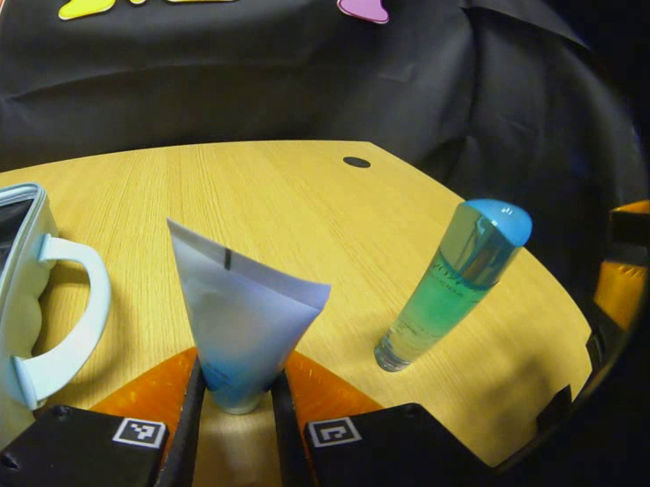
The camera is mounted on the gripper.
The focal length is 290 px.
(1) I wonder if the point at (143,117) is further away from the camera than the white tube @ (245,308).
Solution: yes
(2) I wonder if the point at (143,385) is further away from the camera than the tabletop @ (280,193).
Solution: no
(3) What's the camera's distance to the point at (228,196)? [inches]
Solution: About 12.2 in from the camera.
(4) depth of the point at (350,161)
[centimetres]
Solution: About 48.1 cm from the camera.
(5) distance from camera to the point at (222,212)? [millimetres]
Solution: The depth is 281 mm.
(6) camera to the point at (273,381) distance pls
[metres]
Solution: 0.109 m, roughly.
